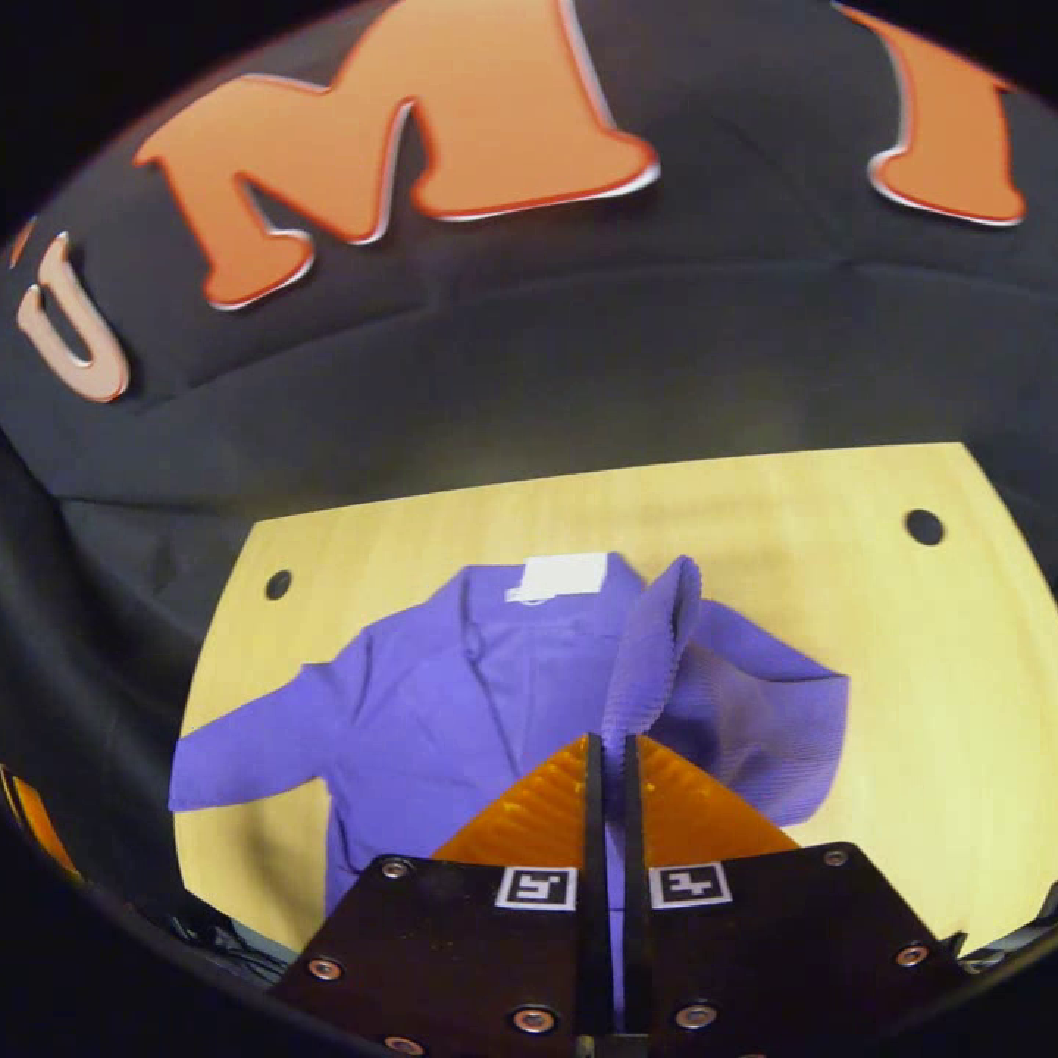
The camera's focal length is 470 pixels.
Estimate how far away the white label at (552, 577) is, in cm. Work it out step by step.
Actual size ≈ 10.0 cm
Edges: (518, 584), (608, 567)
Size in the image = √((608 - 518)² + (584 - 567)²) = 92 px
Distance = focal length · actual size / size in the image = 470 · 10.0 / 92 = 51.1 cm
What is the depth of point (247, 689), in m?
0.476
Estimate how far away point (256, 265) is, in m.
0.232
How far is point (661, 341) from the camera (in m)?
0.373
